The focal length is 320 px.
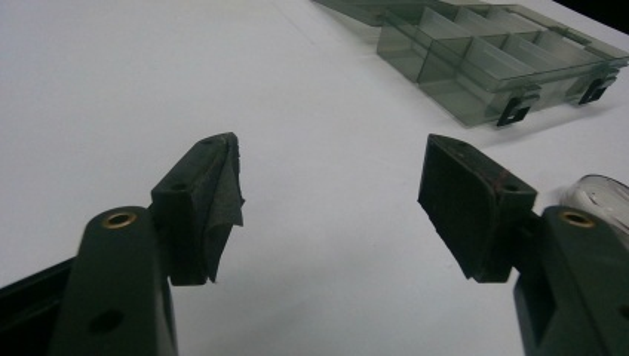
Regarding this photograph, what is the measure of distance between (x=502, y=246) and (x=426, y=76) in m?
0.336

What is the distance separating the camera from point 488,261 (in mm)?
84

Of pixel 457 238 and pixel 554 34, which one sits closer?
pixel 457 238

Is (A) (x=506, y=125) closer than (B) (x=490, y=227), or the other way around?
(B) (x=490, y=227)

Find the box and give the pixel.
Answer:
(475, 60)

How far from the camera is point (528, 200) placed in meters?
0.078

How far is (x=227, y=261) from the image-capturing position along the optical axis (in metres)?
0.197

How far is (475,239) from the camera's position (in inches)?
3.42

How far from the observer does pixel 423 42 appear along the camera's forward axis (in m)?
0.369

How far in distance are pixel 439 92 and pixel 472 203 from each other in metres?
0.313

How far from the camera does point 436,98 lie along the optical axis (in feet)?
1.200

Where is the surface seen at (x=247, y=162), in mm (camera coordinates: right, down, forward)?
(-55, -13, 262)

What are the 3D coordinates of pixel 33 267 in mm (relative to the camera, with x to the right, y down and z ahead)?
(-153, 49, 173)

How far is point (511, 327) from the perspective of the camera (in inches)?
7.92

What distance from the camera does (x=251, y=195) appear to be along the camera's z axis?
0.239m

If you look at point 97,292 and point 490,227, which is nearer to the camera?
point 97,292

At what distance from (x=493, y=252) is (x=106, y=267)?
0.289 feet

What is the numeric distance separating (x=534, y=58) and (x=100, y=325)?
530 mm
